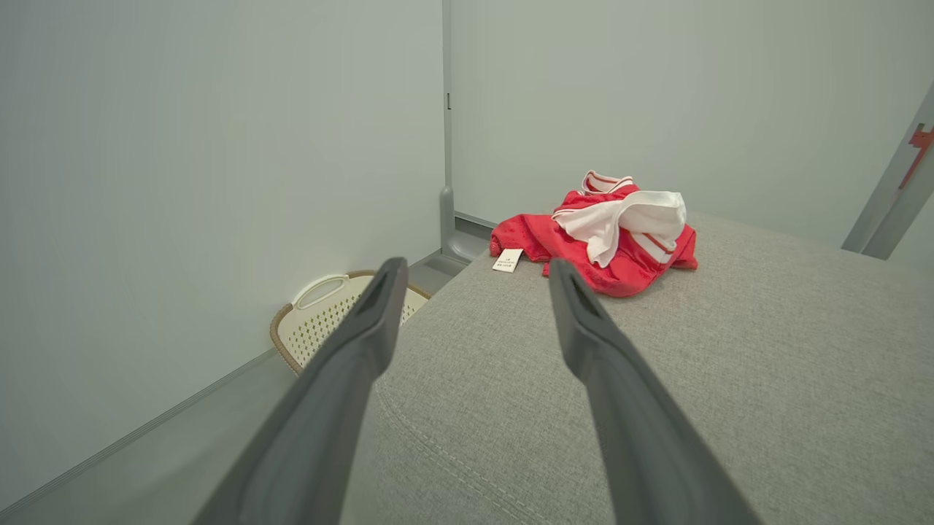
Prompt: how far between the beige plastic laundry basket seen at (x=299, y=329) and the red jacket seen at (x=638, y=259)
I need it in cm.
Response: Around 53.6 cm, point to point.

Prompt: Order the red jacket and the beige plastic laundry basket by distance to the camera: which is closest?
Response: Going with the red jacket.

